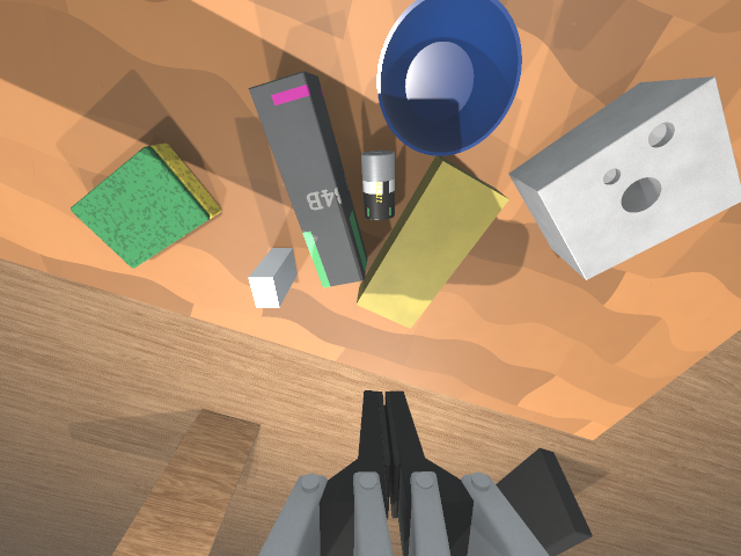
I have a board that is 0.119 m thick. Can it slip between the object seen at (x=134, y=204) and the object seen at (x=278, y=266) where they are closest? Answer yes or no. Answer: No
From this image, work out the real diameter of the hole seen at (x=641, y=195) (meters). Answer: 0.023
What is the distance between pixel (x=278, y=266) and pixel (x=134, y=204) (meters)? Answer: 0.129
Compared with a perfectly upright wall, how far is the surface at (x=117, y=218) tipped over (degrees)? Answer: 90
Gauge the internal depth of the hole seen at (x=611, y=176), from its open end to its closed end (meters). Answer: 0.005
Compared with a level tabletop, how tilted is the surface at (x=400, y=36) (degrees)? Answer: 68
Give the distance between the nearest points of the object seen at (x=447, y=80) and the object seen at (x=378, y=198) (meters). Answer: 0.019
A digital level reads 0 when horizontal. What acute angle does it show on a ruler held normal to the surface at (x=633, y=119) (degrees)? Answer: 0
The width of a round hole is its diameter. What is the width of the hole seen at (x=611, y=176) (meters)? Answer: 0.010
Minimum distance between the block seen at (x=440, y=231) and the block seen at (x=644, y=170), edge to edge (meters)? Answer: 0.013
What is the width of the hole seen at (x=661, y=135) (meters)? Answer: 0.014
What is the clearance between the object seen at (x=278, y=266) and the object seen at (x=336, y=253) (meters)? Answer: 0.031
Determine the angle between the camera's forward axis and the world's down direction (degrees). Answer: 30
